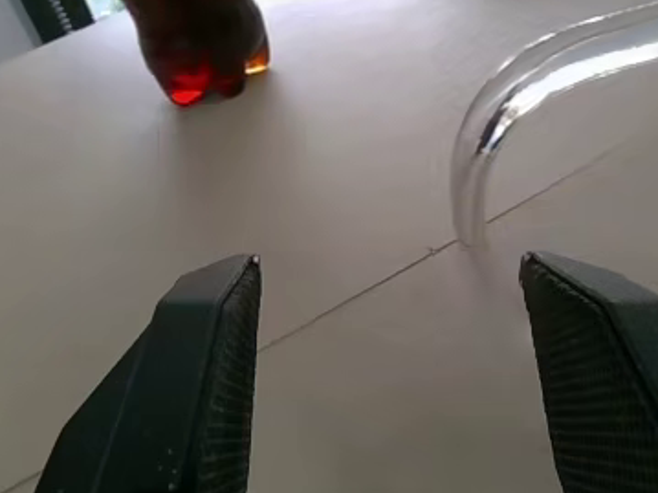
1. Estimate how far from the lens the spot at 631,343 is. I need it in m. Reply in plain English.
0.070 meters.
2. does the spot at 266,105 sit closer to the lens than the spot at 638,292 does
no
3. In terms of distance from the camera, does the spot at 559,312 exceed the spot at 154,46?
no
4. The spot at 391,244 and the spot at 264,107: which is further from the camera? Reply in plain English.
The spot at 264,107, it's more distant.
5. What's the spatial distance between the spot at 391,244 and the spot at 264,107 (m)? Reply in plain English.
I get 0.128 meters.
